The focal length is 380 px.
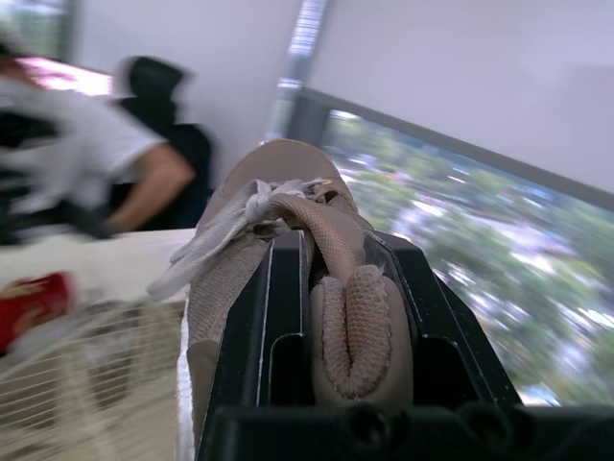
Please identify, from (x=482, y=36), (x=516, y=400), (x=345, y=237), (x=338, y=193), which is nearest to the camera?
(x=516, y=400)

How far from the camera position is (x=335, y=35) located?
106.9cm

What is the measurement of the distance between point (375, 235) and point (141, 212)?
0.954m

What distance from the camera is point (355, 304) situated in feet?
0.215

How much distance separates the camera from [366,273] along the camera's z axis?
70 mm

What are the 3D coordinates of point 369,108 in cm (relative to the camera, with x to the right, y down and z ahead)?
(17.0, -33.9, 103.1)

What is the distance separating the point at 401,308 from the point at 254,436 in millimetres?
31

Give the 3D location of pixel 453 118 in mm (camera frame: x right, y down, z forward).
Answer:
(349, -270, 896)

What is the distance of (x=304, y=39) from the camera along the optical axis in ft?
3.645

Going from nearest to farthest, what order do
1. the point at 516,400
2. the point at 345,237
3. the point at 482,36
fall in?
1. the point at 516,400
2. the point at 345,237
3. the point at 482,36

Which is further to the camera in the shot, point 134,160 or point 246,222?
point 134,160

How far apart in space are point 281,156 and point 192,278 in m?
0.058

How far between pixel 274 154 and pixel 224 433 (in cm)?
11.5

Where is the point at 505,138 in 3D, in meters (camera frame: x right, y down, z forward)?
(0.439, -0.206, 0.828)

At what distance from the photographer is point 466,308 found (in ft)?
0.216

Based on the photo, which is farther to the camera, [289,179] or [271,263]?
[289,179]

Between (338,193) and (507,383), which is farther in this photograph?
(338,193)

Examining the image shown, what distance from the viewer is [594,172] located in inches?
28.68

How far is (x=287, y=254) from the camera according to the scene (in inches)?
2.97

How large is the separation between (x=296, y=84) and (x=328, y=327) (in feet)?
3.885

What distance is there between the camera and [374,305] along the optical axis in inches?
2.52

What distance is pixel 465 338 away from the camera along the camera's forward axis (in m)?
0.060

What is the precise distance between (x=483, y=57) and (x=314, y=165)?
0.870 meters
